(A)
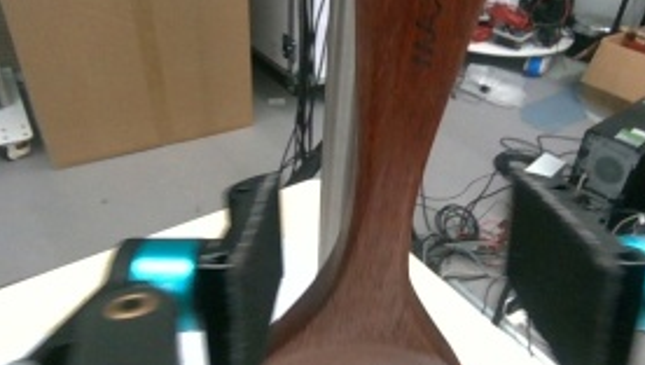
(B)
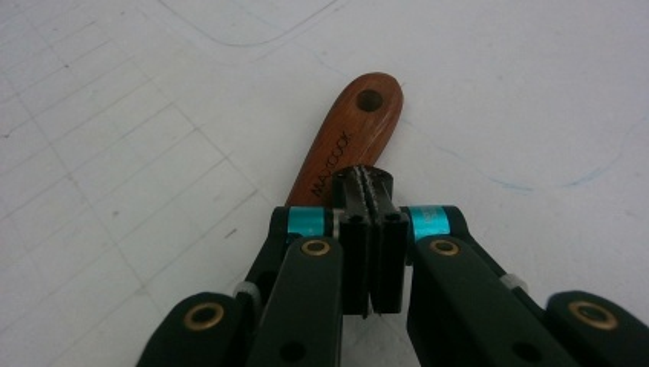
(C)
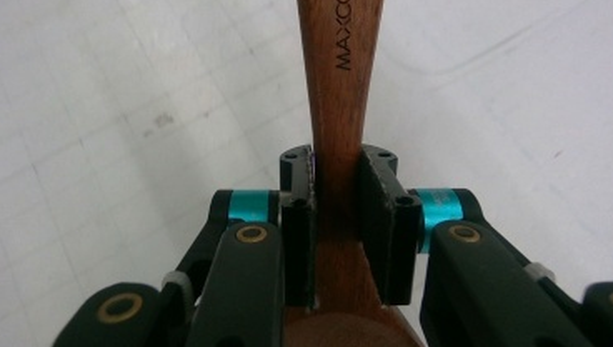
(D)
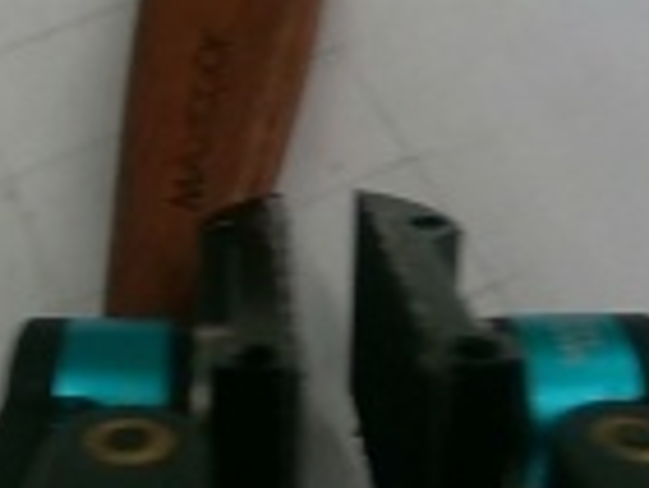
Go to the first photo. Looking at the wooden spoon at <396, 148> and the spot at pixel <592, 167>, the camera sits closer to the wooden spoon at <396, 148>.
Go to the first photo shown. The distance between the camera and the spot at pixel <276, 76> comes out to 2.5 m.
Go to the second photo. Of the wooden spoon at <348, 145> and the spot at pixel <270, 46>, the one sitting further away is the spot at pixel <270, 46>.
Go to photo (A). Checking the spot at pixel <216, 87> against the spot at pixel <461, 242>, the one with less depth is the spot at pixel <461, 242>.
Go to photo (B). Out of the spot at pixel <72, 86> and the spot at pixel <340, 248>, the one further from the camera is the spot at pixel <72, 86>.
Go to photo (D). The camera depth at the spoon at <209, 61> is 0.1 m.
